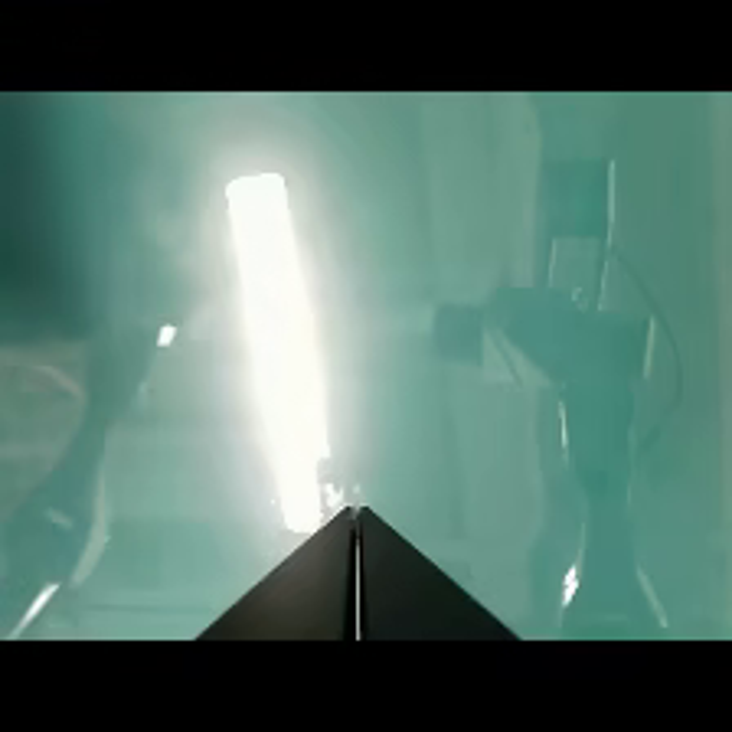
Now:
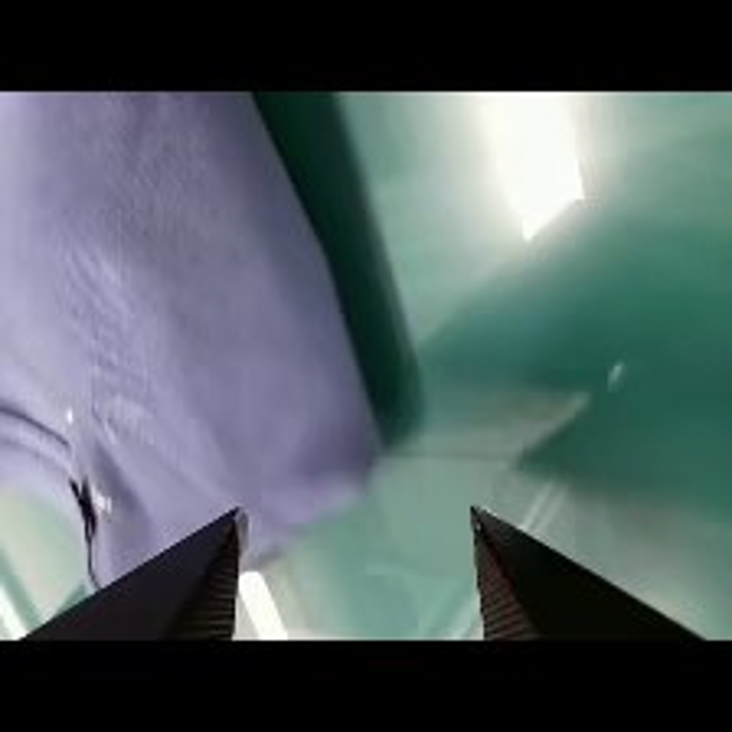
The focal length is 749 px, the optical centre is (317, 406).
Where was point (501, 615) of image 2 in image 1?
on the gripper
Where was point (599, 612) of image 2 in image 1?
on the gripper
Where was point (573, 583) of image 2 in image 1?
on the gripper
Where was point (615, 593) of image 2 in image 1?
on the gripper
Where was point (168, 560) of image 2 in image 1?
on the gripper
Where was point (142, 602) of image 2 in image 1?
on the gripper
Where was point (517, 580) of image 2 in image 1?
on the gripper
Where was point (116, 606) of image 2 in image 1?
on the gripper
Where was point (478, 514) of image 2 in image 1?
on the gripper
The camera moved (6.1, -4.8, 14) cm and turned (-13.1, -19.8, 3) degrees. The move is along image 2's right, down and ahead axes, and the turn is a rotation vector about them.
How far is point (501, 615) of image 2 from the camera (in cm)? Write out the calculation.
Match in image 1: it moves with the camera, so can't triangulate
Depth by eye ≈ 16.8 cm
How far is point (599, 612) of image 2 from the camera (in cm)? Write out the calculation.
Match in image 1: it moves with the camera, so can't triangulate
Depth by eye ≈ 13.2 cm
